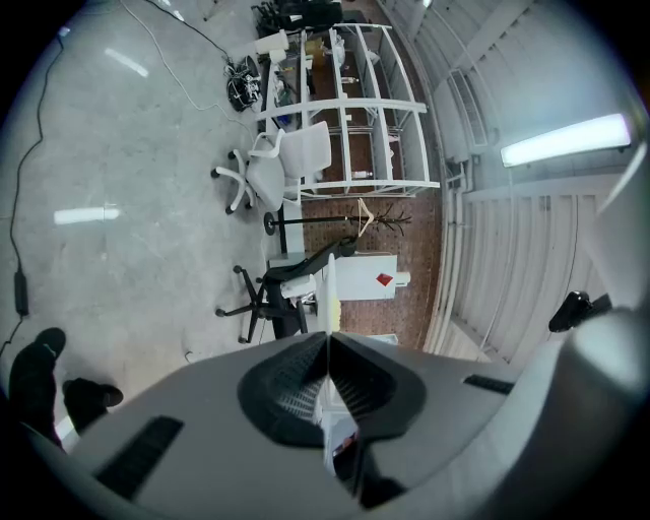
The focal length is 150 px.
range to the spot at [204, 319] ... 0.75 m
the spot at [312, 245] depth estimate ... 2.12 m
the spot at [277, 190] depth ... 1.12 m
